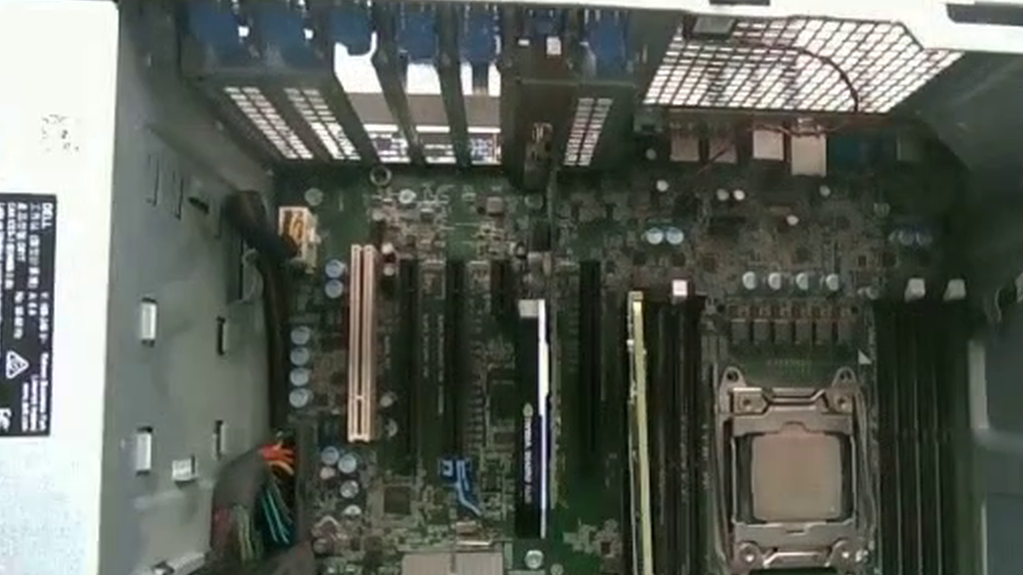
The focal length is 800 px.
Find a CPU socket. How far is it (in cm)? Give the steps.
Location: (794, 493)
Opposite edges: (794, 387), (794, 567)
Size in pixels = 567 - 387 = 180 px
Physical size ≈ 8.4 cm
Depth = focal length * physical size / size in pixels = 800 * 8.4 / 180 = 37.3 cm
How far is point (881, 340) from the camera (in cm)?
38.7
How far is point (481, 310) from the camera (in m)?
0.37
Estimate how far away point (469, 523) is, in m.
0.36
